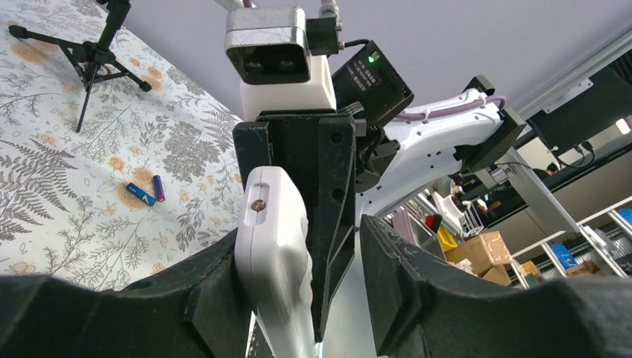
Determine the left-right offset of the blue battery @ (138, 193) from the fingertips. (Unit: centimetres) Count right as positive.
-24.8
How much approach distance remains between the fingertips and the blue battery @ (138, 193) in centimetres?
19.2
